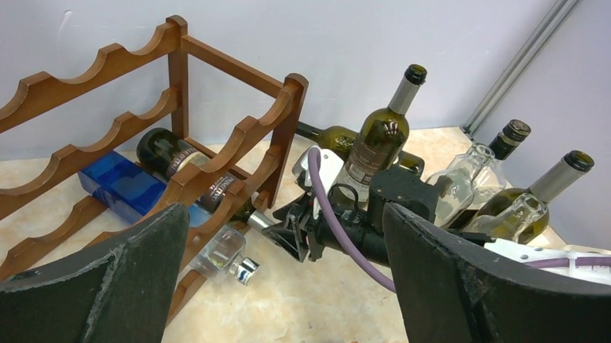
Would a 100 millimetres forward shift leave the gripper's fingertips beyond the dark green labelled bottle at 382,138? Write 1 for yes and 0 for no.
0
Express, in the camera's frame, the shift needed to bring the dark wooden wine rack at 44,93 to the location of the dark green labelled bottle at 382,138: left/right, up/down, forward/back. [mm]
410 millimetres right, 34 millimetres down, 174 millimetres forward.
